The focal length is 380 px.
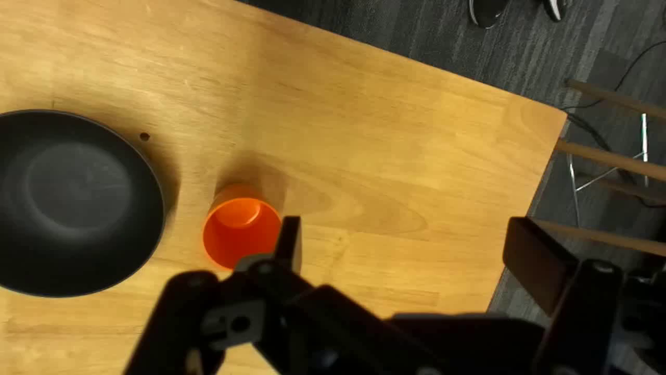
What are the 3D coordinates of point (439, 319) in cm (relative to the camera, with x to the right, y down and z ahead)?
(2.6, 3.3, 9.6)

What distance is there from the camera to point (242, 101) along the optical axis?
405 mm

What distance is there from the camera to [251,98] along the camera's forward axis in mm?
406

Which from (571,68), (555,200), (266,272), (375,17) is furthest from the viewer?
(555,200)

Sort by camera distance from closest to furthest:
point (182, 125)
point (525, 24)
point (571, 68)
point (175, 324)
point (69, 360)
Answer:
point (175, 324) → point (182, 125) → point (69, 360) → point (525, 24) → point (571, 68)

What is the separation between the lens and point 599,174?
1582 mm

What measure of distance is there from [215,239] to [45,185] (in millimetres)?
170

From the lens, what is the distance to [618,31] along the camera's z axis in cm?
138.4

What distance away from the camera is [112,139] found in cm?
35.3

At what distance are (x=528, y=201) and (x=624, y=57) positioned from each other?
1282 mm

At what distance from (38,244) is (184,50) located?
239mm

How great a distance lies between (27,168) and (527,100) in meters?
0.574

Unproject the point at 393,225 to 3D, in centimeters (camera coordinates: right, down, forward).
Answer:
(7.8, 4.9, 50.9)

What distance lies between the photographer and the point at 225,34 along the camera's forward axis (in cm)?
38.1

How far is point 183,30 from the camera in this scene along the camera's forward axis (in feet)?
1.214

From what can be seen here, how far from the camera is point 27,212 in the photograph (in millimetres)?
373

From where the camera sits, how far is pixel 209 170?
0.419 metres

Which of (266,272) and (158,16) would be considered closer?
(266,272)

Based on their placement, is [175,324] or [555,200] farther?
[555,200]

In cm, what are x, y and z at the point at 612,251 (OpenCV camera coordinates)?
(132.2, 29.6, 182.2)

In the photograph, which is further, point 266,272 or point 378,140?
point 378,140

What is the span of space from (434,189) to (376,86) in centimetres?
16.1

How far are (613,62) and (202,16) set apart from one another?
62.83 inches
